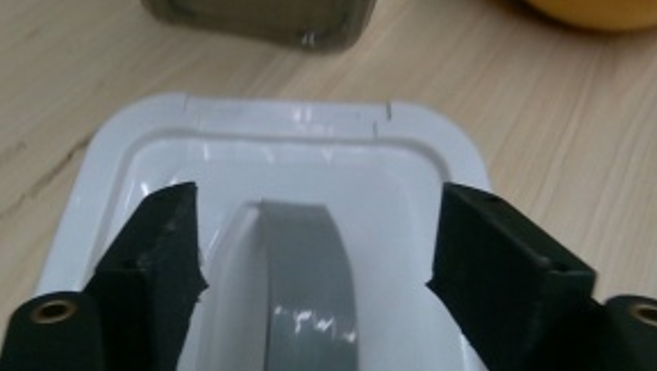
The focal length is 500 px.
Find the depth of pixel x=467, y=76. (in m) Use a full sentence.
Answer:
Pixel x=467, y=76 is at a depth of 0.261m.
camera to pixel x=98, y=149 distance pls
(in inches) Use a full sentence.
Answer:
The depth of pixel x=98, y=149 is 7.9in.
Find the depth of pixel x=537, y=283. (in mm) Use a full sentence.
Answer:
The distance between the lens and pixel x=537, y=283 is 76mm.
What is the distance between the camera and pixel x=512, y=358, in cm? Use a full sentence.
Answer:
The distance between the lens and pixel x=512, y=358 is 8.1cm.
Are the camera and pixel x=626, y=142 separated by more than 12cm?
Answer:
Yes.
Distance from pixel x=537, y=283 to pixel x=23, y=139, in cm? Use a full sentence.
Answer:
A straight line from pixel x=23, y=139 to pixel x=537, y=283 would be 22.2cm long.
